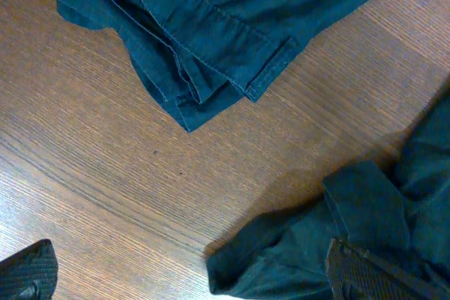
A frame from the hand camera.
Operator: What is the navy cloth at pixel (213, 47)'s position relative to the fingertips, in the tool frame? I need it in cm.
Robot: To touch the navy cloth at pixel (213, 47), the robot must shift its gripper 1.5 centimeters to the right, 5.3 centimeters up and 15.0 centimeters forward.
